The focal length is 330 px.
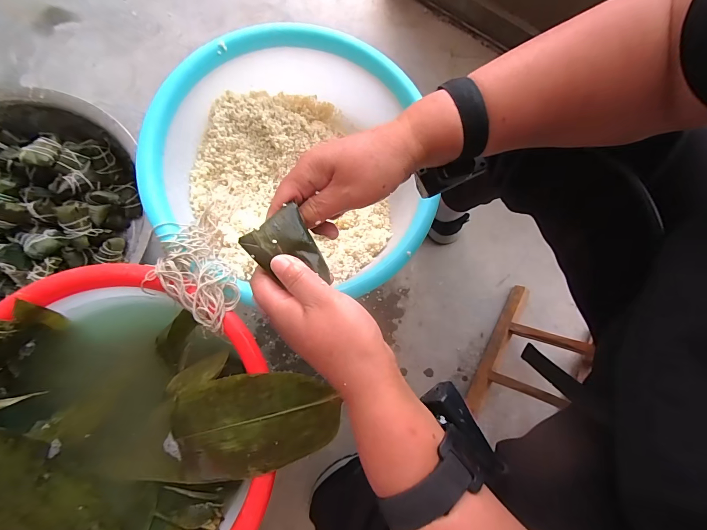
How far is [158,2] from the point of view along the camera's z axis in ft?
2.713

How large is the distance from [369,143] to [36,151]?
0.712 m

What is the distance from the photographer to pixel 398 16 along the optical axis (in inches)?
32.49

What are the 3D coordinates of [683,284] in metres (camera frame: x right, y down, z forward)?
(0.223, 0.013, 0.224)

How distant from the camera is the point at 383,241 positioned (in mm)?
458

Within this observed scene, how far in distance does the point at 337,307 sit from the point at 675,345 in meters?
0.223

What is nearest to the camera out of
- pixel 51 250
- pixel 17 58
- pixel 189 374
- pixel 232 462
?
pixel 232 462

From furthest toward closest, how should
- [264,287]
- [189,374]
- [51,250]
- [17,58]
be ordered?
[17,58] → [51,250] → [189,374] → [264,287]

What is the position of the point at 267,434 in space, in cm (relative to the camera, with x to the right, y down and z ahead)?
(-8.8, 17.4, 33.8)

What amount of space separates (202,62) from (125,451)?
48.5 cm

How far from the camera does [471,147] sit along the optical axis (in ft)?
0.927

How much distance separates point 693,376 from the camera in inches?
7.95

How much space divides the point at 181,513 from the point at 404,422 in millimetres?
335

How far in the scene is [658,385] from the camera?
0.220 meters

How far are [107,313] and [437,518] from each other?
453 mm

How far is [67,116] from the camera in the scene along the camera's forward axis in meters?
0.644

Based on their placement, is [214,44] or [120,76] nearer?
[214,44]

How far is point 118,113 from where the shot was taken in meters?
0.768

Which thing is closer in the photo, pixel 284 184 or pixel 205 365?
pixel 284 184

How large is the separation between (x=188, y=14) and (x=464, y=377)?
1102 mm

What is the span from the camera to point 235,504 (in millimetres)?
394

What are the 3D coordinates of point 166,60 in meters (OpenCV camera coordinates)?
(-0.450, -0.492, 0.795)

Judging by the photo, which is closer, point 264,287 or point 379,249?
point 264,287
